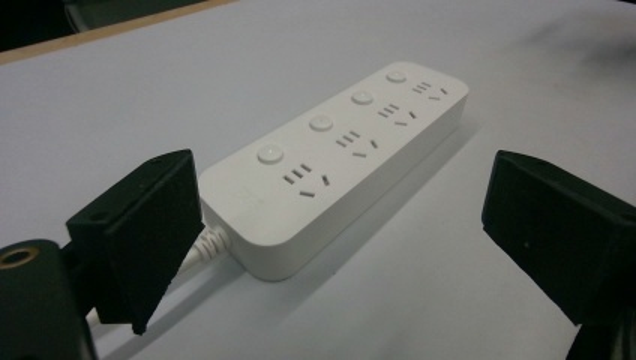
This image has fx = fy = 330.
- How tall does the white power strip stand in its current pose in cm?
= 3.2
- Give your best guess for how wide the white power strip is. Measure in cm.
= 7.4
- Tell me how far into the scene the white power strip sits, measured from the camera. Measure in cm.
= 16.4
